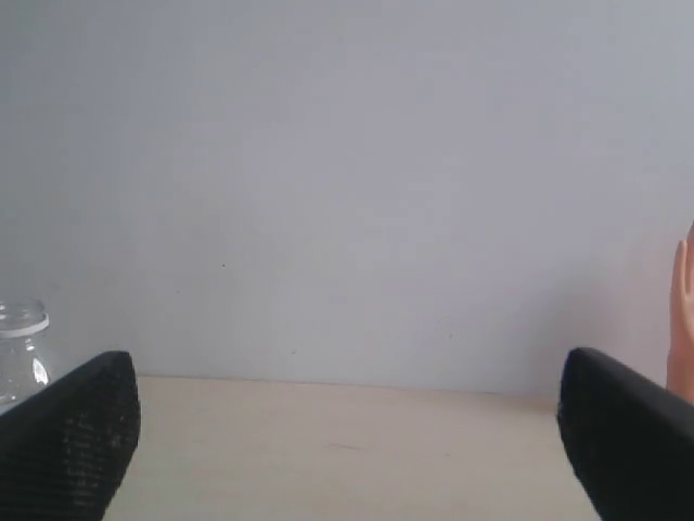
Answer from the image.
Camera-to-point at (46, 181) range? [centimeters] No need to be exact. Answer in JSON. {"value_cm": 71}
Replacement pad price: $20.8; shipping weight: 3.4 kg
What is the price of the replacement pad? The replacement pad is priced at $20.8.
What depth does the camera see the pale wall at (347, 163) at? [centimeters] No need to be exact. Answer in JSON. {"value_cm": 67}
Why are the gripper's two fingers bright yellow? They're black, not yellow.
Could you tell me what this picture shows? Two dark gripper fingers reach over a mostly bare, pale tabletop against a plain light wall, with a clear glass-like container at the left edge and a pinkish-orange object at the right edge.
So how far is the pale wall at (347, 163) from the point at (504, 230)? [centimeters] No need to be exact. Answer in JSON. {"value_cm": 21}
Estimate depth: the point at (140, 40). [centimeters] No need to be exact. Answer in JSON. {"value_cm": 65}
